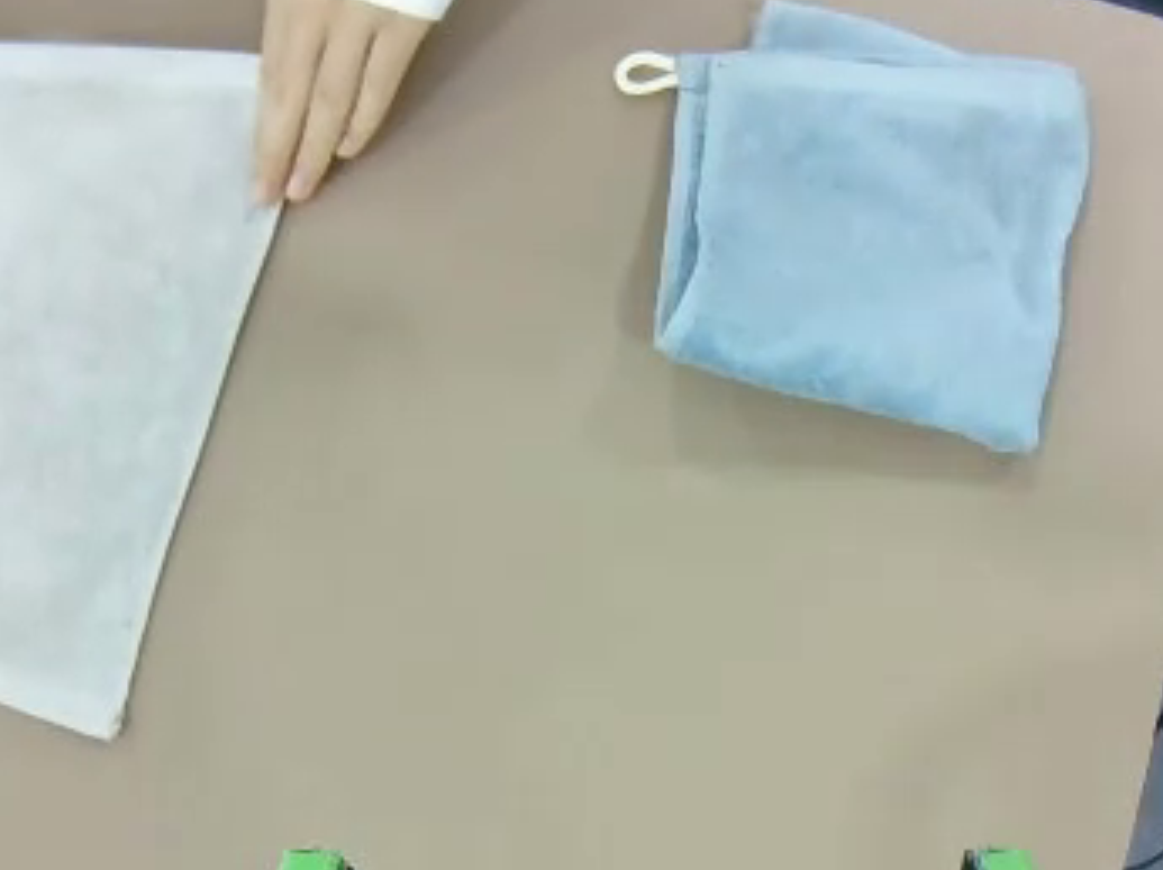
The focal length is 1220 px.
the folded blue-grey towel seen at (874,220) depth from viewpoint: 49.8 cm
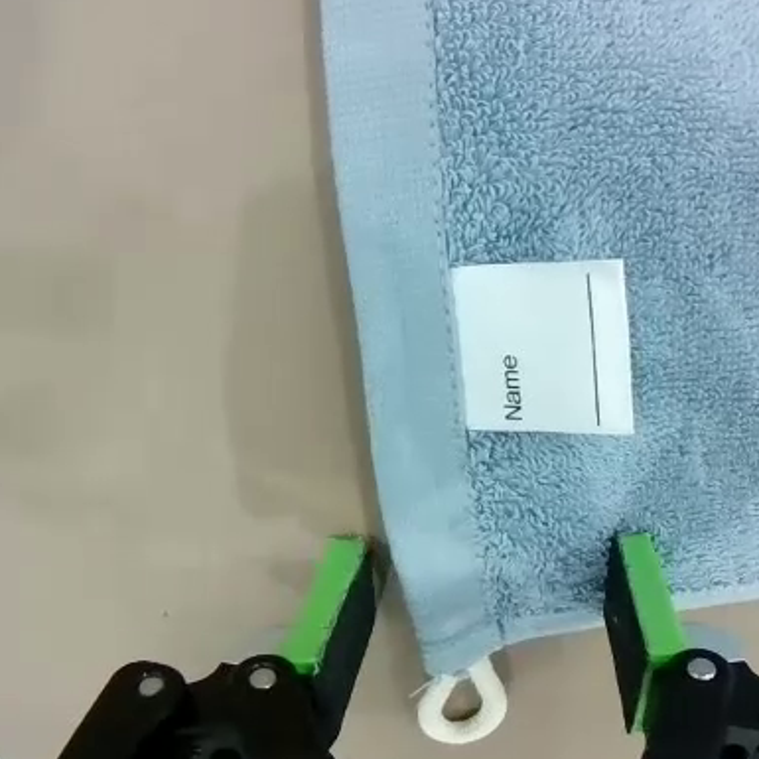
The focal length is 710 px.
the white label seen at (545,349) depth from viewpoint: 13.1 cm
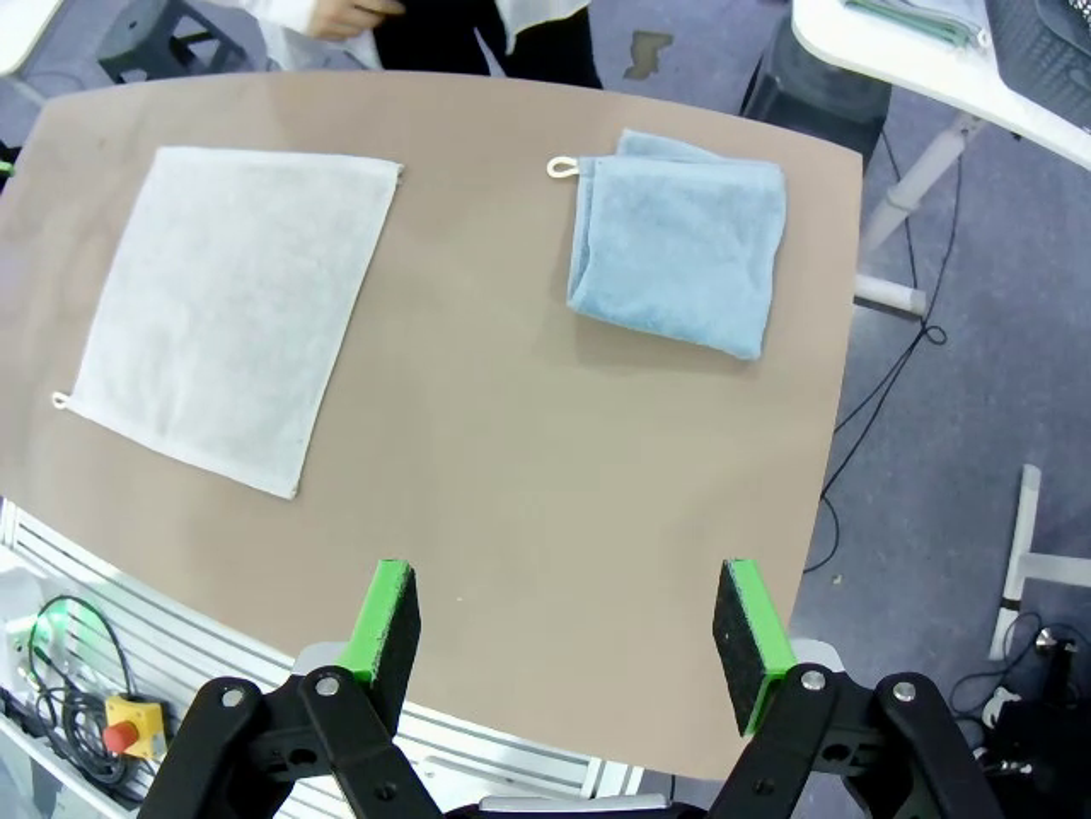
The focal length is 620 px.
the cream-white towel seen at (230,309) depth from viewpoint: 56.3 cm
